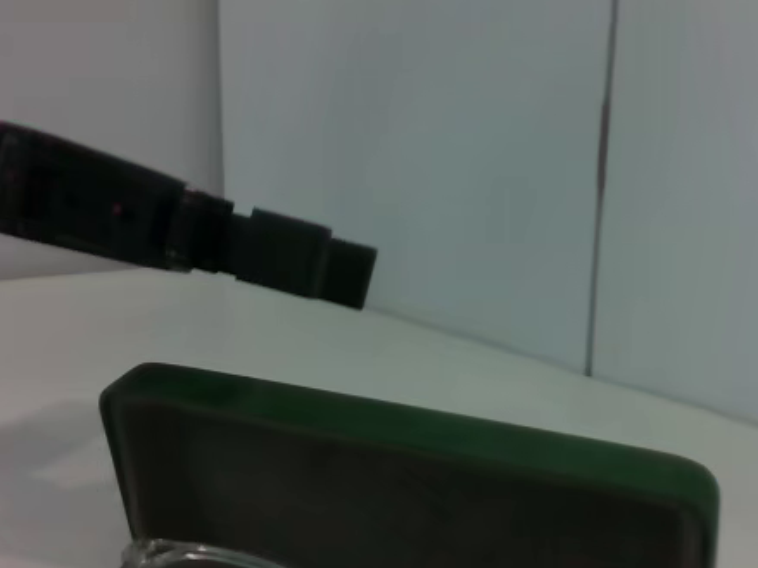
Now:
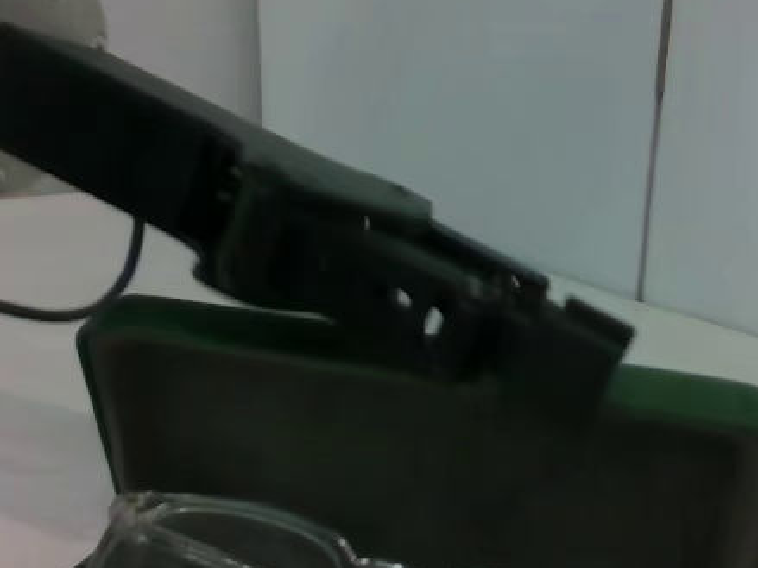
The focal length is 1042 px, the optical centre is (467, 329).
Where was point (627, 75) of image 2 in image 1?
[571, 166]
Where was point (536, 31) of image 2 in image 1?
[485, 125]
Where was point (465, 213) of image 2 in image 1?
[420, 294]
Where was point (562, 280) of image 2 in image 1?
[514, 358]
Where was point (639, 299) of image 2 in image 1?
[588, 374]
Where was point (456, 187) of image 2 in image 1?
[412, 269]
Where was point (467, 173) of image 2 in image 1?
[421, 256]
